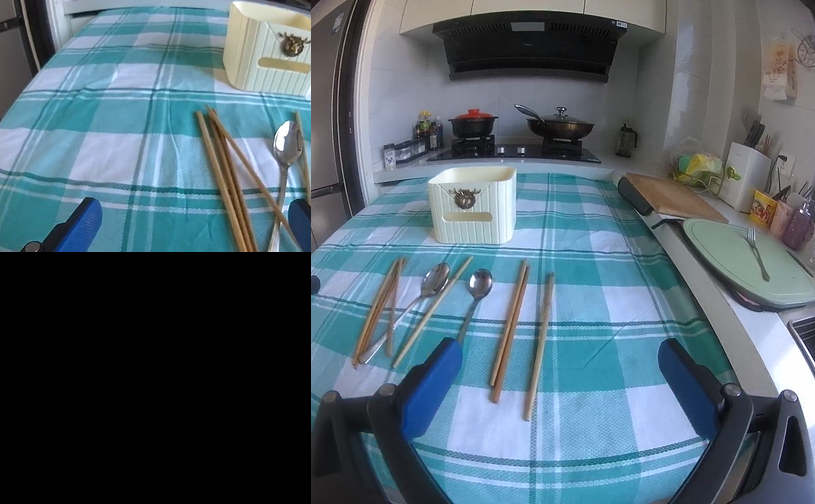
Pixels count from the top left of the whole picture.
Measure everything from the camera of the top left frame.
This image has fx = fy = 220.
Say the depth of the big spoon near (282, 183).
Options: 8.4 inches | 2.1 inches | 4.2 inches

8.4 inches

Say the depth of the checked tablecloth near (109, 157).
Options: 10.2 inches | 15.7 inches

10.2 inches

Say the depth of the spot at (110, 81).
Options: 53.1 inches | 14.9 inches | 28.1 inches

14.9 inches

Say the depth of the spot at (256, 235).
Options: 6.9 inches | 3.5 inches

6.9 inches

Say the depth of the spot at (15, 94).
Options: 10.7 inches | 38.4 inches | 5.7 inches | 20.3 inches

38.4 inches

